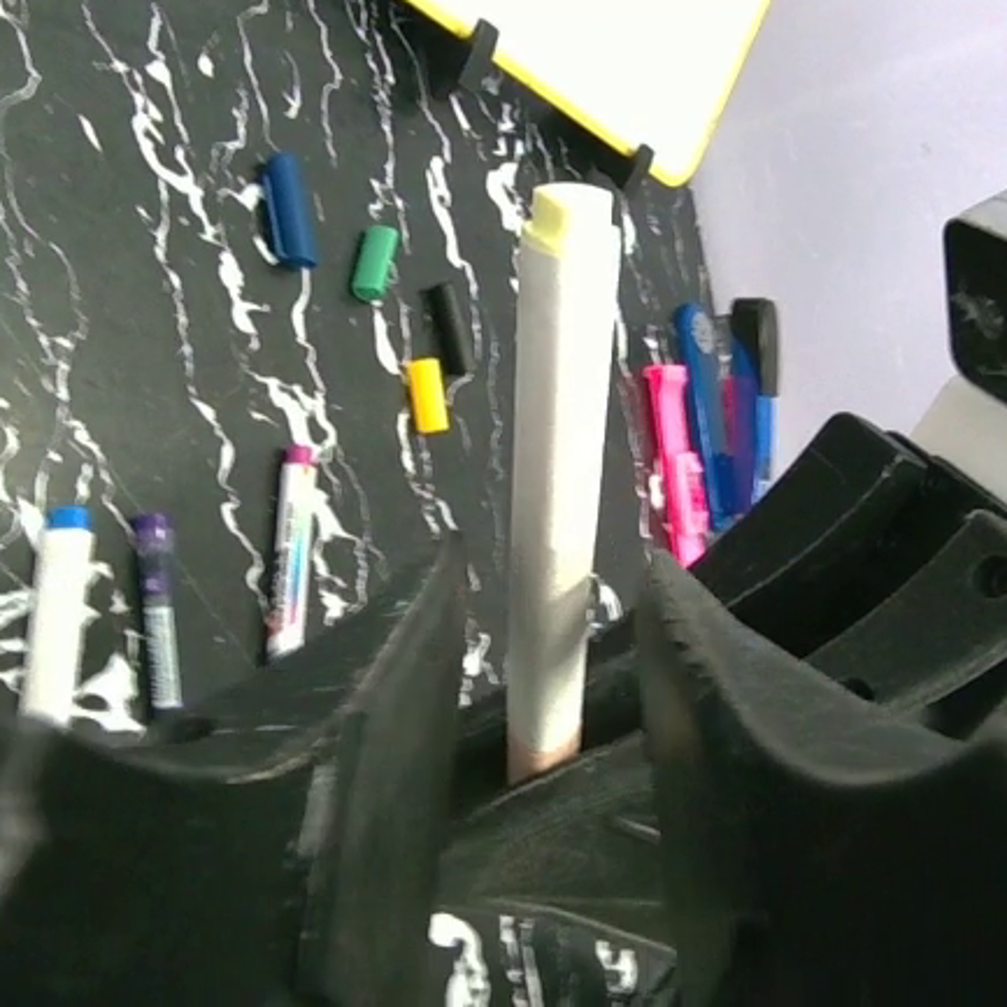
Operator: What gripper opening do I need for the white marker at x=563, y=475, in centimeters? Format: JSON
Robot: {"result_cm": 1.3}
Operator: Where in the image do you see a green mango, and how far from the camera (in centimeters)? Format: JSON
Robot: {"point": null, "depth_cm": null}
